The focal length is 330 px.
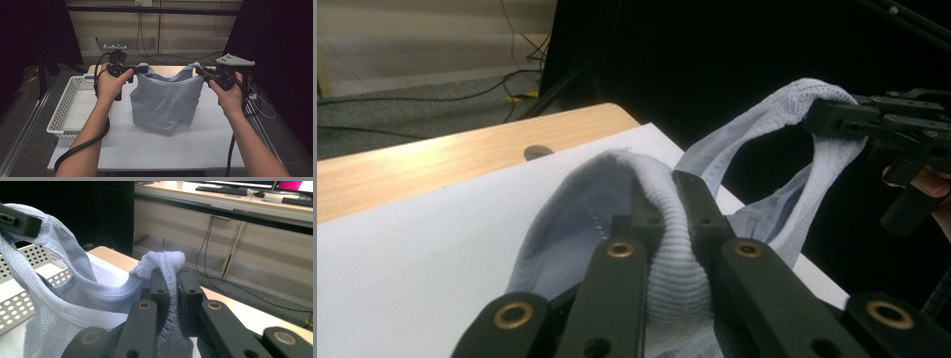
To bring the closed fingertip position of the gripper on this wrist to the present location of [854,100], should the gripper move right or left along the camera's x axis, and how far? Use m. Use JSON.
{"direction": "right", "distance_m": 0.139}

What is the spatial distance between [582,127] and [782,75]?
677 mm

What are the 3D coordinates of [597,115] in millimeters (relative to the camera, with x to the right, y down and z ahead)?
(-73, -126, 639)

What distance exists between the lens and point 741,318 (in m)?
0.063

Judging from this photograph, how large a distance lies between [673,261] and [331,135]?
1.510 metres

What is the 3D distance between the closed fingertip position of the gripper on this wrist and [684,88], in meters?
1.127

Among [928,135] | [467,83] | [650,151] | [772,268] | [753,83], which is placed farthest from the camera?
[467,83]

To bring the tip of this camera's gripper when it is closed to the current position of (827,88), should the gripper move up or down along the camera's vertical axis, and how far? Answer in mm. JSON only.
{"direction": "up", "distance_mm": 68}

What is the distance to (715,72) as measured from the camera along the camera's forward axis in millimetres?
1086

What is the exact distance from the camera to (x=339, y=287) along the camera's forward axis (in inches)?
10.78

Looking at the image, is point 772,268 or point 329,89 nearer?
point 772,268

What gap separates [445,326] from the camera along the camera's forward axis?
283mm

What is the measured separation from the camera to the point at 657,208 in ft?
0.298

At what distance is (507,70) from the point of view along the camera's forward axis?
1771mm

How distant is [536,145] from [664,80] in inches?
32.10

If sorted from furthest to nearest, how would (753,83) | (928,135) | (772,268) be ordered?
(753,83), (928,135), (772,268)

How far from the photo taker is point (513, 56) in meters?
1.879

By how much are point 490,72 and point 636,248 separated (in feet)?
6.256

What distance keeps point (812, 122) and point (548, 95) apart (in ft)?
4.339

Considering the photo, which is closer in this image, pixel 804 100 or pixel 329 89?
pixel 804 100

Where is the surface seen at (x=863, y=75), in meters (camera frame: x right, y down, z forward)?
(0.597, -0.272, 0.838)

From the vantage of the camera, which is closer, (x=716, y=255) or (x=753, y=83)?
(x=716, y=255)

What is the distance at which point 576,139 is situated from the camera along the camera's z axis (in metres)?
0.565

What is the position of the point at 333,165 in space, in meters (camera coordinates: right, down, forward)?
(-0.343, -0.017, 0.368)

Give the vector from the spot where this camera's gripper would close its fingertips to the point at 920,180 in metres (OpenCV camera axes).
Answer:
(0.197, -0.007, 0.119)

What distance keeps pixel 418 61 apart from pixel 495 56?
0.390 meters

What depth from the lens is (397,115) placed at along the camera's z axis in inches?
50.74
